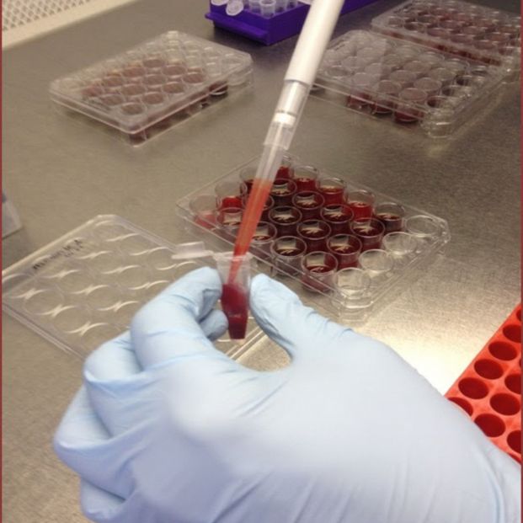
1. What's the distance from my viewpoint to the well plate with red liquid located at (x=316, y=241) in centimeters? Round it. Tell me briefly.
It's 50cm away.
2. What would the well plate with red liquid located at (x=316, y=241) measure tip to tip in centimeters? Round it. Tell me briefly.
Probably 14cm.
